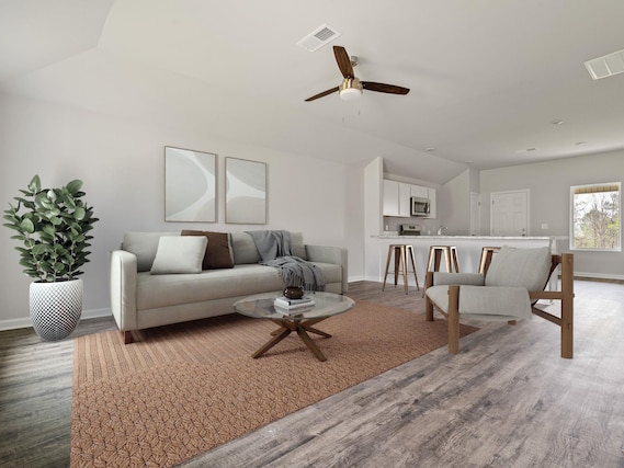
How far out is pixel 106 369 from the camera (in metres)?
2.21

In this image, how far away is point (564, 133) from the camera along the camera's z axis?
17.1ft

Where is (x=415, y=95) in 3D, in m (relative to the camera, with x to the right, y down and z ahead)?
(1.26, -1.68, 3.91)

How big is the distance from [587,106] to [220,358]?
17.2 ft

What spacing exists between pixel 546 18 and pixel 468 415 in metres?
2.88

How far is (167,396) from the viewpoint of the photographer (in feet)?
5.96

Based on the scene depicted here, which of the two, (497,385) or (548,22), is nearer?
(497,385)

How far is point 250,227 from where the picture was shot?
4896 mm

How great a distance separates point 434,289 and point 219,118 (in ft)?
10.9

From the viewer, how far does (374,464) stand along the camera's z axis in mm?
1251

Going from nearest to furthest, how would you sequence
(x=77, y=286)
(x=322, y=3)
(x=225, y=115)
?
(x=322, y=3) → (x=77, y=286) → (x=225, y=115)

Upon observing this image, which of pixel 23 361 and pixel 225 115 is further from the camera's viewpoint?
pixel 225 115

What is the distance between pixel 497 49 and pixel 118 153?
4.07 m

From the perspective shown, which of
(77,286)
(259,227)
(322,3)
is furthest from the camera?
(259,227)

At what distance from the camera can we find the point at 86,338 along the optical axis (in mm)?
2908

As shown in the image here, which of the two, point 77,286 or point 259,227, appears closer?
point 77,286

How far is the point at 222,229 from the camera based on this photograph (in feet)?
15.1

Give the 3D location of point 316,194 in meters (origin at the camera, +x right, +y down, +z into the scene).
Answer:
(0.09, -0.69, 5.70)

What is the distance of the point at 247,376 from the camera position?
206 cm

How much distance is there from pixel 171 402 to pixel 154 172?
10.1ft

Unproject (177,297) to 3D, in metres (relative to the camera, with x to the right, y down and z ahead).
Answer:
(-1.20, 0.57, 2.95)

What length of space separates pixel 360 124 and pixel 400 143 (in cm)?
129

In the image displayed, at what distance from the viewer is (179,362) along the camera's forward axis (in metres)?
2.32
